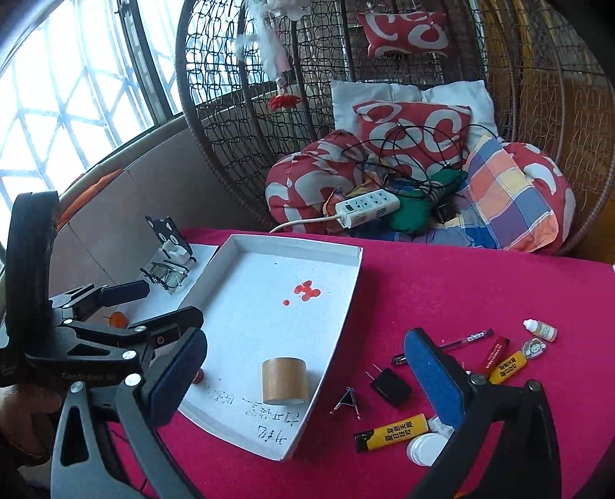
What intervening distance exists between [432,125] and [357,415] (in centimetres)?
74.1

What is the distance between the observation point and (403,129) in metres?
0.59

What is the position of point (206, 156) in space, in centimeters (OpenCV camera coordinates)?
(-20.9, -21.8, 43.7)

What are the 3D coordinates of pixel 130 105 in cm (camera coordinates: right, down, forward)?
(-58.8, -51.4, 49.8)

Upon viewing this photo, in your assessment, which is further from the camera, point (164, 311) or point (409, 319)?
point (164, 311)

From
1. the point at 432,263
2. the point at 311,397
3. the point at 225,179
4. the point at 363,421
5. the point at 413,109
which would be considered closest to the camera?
the point at 363,421

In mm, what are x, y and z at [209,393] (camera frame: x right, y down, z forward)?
(-133, 186, 269)

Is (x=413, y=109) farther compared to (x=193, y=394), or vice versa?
(x=413, y=109)

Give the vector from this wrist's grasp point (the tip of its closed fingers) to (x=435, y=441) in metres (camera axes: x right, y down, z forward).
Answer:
(0.111, 0.122, 0.006)

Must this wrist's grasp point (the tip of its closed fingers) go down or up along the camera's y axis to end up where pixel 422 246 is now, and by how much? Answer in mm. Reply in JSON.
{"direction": "up", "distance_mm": 57}

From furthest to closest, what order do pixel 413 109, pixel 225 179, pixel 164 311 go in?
pixel 413 109 → pixel 225 179 → pixel 164 311

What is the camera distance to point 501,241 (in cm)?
32.7

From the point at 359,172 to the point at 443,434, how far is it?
56.1cm

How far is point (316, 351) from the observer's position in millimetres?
288

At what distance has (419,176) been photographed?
1.981ft

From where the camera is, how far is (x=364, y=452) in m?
0.19

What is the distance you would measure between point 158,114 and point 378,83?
0.75 m

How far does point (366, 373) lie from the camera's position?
0.25 m

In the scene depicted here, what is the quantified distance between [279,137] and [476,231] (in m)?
0.57

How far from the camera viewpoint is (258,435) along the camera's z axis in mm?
221

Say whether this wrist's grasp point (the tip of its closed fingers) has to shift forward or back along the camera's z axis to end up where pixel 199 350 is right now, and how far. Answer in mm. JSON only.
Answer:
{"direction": "back", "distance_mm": 31}

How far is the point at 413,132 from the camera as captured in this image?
1.910 feet

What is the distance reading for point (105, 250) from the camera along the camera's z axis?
0.39 metres

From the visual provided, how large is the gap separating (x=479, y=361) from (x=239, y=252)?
44.0 centimetres

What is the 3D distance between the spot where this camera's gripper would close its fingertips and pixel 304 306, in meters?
0.21

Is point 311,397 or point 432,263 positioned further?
point 432,263

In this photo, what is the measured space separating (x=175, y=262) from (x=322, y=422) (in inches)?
16.71
